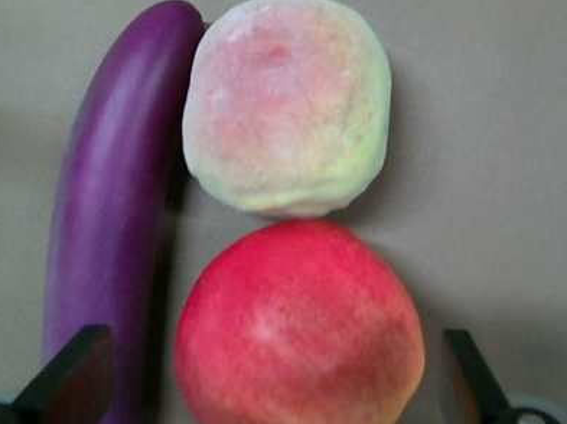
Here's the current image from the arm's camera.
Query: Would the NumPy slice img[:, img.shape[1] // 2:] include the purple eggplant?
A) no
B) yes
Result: A
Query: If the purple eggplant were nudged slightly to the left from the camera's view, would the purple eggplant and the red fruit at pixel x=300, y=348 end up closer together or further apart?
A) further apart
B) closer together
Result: A
